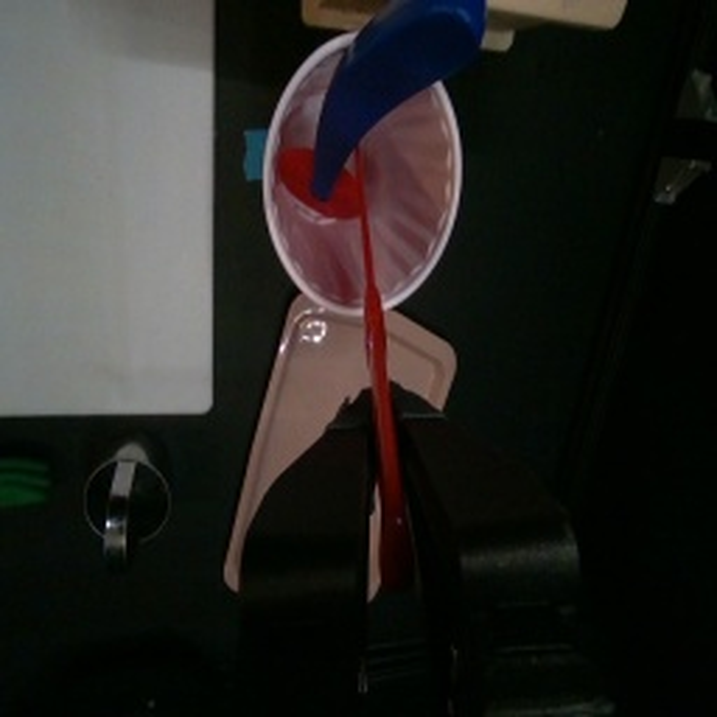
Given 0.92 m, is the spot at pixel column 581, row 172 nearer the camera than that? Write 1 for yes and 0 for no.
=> 1
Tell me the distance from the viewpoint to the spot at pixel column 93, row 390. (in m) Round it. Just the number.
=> 0.31
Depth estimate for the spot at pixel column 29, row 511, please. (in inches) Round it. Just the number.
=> 13
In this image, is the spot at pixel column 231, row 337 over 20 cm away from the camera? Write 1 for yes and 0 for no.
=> 1
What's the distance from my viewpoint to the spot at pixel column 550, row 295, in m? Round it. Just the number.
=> 0.40
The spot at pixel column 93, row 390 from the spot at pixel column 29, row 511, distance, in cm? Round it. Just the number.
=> 9
